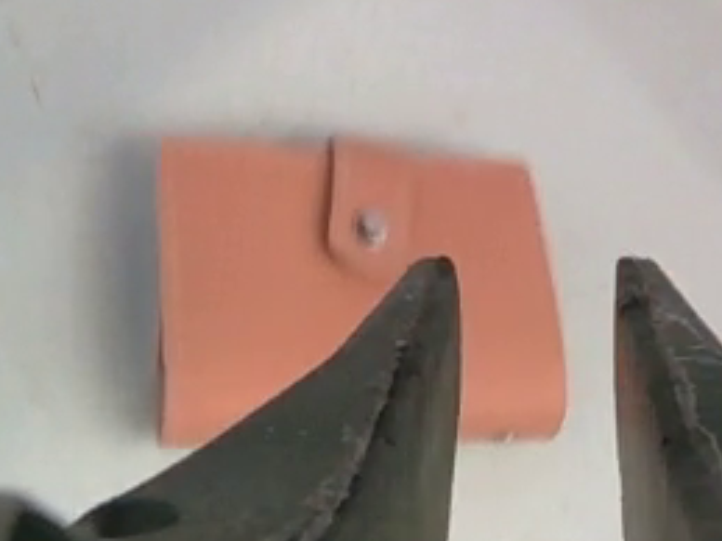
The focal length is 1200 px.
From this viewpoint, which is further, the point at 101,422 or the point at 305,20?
the point at 305,20

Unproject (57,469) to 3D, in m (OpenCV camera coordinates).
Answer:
(-0.066, 0.044, 0.288)

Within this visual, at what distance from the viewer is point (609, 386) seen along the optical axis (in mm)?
348

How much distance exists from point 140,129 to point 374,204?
6.5 centimetres

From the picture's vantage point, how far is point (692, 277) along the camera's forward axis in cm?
37.5

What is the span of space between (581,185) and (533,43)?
51 mm

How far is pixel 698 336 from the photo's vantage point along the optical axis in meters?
0.113

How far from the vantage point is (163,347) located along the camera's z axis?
289 mm

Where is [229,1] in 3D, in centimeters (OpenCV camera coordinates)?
(-3.7, -7.8, 34.7)

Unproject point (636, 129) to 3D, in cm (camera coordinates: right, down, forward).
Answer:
(9.2, -4.7, 38.8)

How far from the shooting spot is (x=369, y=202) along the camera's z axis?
0.315 m

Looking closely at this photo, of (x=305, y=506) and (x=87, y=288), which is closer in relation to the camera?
(x=305, y=506)

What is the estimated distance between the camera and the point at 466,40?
375 mm

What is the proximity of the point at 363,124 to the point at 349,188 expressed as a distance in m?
0.042

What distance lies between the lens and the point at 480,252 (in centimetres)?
32.2

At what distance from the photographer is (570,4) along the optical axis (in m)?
0.396

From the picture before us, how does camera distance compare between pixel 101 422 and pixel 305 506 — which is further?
pixel 101 422

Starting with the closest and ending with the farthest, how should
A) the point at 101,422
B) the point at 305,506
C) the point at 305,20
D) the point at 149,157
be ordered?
1. the point at 305,506
2. the point at 101,422
3. the point at 149,157
4. the point at 305,20

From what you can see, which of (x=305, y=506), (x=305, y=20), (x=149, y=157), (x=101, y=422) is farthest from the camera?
(x=305, y=20)

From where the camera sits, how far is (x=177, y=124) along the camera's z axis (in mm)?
328

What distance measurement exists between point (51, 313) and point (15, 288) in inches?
0.40

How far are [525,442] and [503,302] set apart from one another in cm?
4.1

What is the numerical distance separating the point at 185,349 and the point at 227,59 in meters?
0.093
